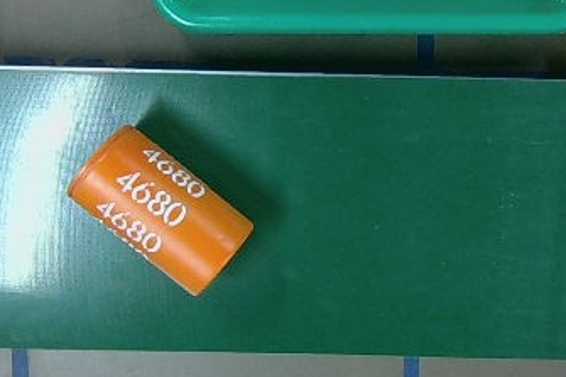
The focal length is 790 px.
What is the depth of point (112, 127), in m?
0.41
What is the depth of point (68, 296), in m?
0.42
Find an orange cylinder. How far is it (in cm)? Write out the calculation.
Pixel: (156, 205)
Opposite edges: (93, 155), (227, 262)
Size in pixels = sqrt((227 - 93)^2 + (262 - 155)^2) = 171 px
Real size ≈ 8.4 cm
Depth = focal length * real size / size in pixels = 790 * 8.4 / 171 = 38.8 cm
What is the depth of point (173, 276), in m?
0.40
